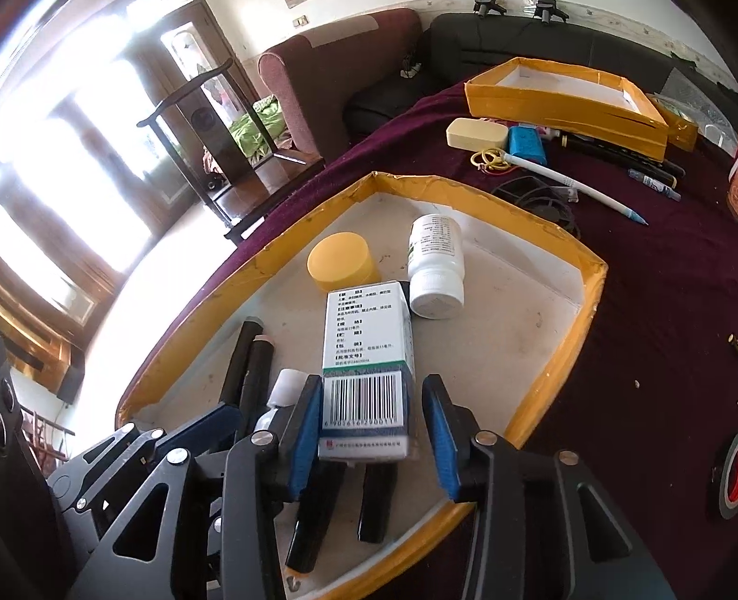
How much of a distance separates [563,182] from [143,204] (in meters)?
3.051

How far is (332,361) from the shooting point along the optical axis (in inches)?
4.55

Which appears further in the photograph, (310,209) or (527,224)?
(310,209)

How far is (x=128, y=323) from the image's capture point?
67.14 inches

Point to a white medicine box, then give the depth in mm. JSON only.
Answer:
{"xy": [366, 369], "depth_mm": 110}

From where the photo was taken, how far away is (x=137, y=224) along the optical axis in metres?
2.042

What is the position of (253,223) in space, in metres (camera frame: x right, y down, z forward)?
(-0.385, -0.258, 0.894)

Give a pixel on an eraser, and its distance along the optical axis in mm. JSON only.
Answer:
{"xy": [477, 133], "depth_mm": 243}

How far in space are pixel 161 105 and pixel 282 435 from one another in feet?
4.068

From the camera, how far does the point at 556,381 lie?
0.301ft

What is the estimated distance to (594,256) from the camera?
11.2 centimetres

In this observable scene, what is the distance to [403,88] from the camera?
103.6cm

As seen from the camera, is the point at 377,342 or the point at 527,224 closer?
the point at 377,342

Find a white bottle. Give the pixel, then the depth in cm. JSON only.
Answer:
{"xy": [437, 272], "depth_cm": 14.9}

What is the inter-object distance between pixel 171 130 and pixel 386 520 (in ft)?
10.095

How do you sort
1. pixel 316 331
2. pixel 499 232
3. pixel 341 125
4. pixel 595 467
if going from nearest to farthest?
pixel 595 467 < pixel 499 232 < pixel 316 331 < pixel 341 125

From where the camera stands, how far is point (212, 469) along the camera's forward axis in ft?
0.211

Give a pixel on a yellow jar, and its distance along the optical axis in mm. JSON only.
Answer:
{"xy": [342, 267], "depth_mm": 167}

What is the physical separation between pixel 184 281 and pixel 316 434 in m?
2.007

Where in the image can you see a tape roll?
(732,477)

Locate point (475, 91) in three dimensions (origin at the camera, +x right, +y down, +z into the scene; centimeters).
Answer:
(11.4, -22.5, 23.8)

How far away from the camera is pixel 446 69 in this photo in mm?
1057
